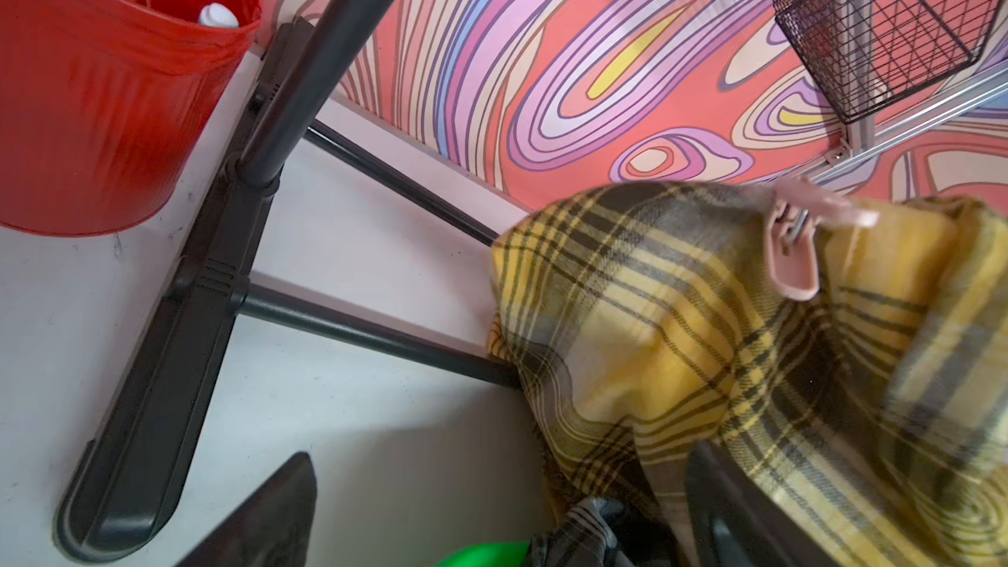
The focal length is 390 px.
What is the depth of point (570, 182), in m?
0.66
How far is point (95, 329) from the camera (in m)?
0.20
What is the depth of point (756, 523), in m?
0.07
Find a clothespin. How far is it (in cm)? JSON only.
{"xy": [790, 250], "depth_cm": 18.2}
